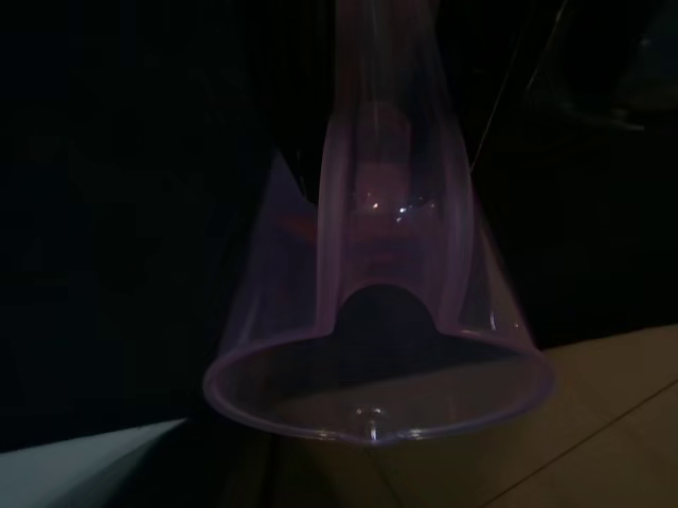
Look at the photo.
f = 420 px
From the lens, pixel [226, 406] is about 10.8 centimetres away.
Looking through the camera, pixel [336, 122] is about 7.1 centimetres away.
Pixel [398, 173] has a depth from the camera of 7.9 centimetres.
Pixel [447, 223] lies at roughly 7.4 centimetres from the camera.
